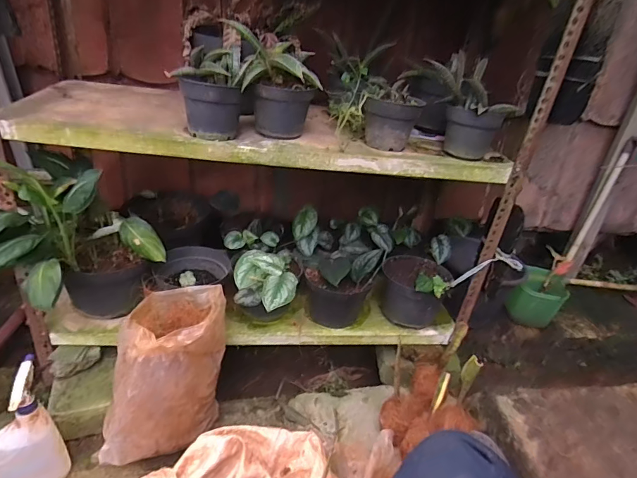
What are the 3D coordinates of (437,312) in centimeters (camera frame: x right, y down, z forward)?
(31.2, 19.3, 107.6)

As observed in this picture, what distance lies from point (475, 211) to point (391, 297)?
0.588 meters

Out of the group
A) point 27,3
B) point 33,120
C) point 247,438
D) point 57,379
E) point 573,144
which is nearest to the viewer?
point 33,120

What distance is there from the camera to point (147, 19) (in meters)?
1.079

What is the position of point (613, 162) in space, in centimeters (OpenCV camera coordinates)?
(96.2, -24.9, 133.1)

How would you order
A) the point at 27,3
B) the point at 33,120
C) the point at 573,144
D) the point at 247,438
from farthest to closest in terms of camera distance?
the point at 573,144
the point at 27,3
the point at 247,438
the point at 33,120

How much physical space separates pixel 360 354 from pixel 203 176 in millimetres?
725

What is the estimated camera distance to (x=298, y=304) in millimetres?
1091

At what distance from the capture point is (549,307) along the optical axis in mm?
1366

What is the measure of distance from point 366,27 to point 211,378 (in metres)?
0.873

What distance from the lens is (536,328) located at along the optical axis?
1.417m

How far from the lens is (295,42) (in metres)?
0.907

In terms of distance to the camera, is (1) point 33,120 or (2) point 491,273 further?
(2) point 491,273

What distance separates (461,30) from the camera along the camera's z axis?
44.34 inches

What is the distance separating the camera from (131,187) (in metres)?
1.257

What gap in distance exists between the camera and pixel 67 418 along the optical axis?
2.726 ft

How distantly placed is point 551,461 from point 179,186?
125.0 cm

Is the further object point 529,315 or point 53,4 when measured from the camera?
point 529,315

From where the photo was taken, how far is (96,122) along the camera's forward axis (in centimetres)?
73.9

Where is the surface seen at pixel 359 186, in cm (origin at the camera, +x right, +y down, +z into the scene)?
(11.2, -14.4, 113.0)

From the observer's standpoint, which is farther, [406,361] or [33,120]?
[406,361]

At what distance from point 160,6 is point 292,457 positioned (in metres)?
1.111

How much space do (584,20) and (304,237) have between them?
704 mm
